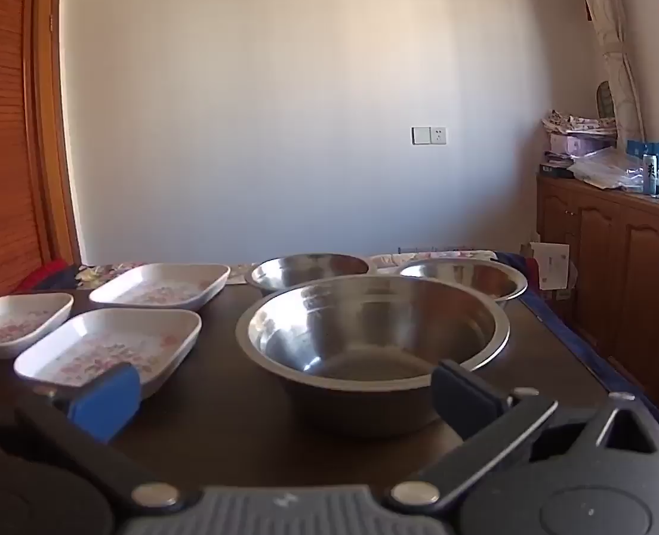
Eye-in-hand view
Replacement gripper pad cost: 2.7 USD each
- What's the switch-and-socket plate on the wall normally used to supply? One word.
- Electricity
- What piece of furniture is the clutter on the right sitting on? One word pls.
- Cabinet
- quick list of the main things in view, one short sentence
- There are three metal bowls, three white floral dishes, a dark table, a wooden cabinet with clutter on it, a curtain, a wall socket and the gripper's jaws.
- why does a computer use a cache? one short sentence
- A cache keeps frequently used data close at hand so it can be read faster than from slower memory or storage.
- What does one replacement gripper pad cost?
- 2.7 USD each
- If I'm looking through this camera, how far away is the spot at (x=250, y=393)? Tell me briefly.
- Approximately 287 mm.
